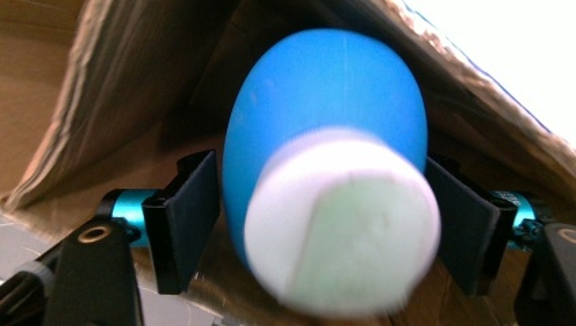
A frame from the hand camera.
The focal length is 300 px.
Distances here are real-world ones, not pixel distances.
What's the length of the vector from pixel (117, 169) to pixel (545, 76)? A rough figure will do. 29 centimetres
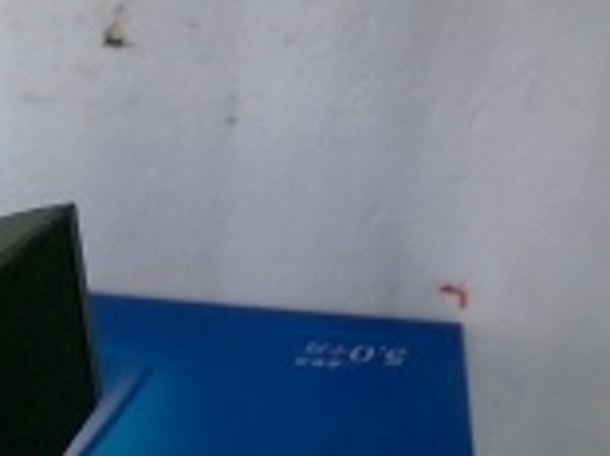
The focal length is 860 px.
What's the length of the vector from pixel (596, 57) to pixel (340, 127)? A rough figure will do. 8 centimetres
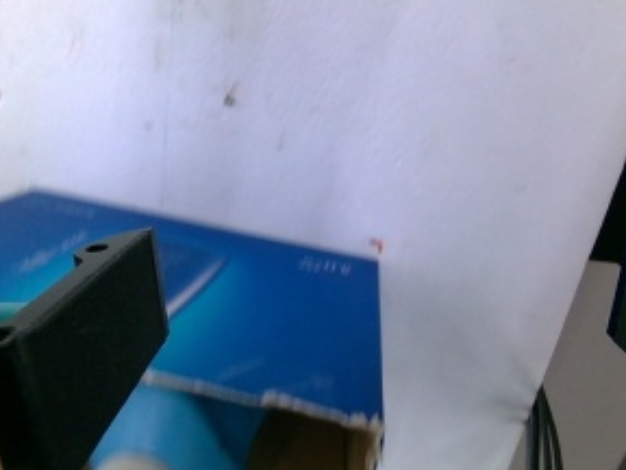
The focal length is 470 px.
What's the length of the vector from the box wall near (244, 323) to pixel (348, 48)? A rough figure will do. 18 centimetres
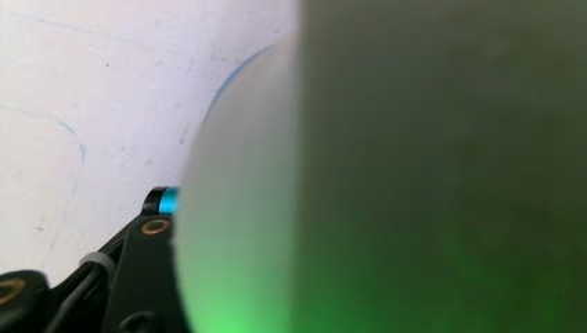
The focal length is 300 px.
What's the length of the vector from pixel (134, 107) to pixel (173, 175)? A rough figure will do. 6 centimetres
